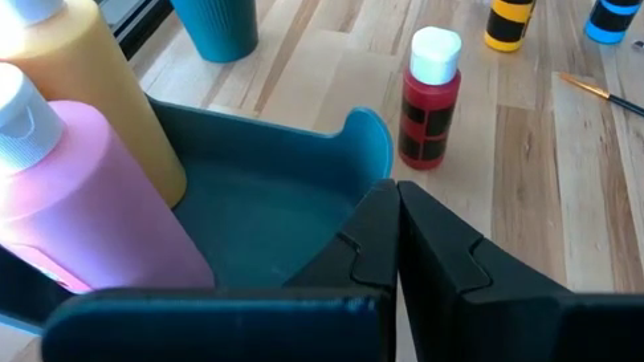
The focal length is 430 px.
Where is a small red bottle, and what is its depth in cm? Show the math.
Location: (432, 76)
Endpoints: (403, 93), (455, 104)
Size in the image = √((455 - 403)² + (104 - 93)²) = 53 px
Physical size ≈ 3.1 cm
Distance = focal length × physical size / size in the image = 430 × 3.1 / 53 = 25.2 cm
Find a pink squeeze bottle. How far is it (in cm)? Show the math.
Location: (47, 187)
Endpoints: (26, 261), (110, 128)
Size in the image = √((110 - 26)² + (261 - 128)²) = 157 px
Physical size ≈ 5.2 cm
Distance = focal length × physical size / size in the image = 430 × 5.2 / 157 = 14.2 cm
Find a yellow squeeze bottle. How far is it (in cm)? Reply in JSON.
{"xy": [44, 32], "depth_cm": 17.5}
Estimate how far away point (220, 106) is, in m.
0.341
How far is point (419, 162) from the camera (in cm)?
29.1
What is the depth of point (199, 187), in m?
0.288
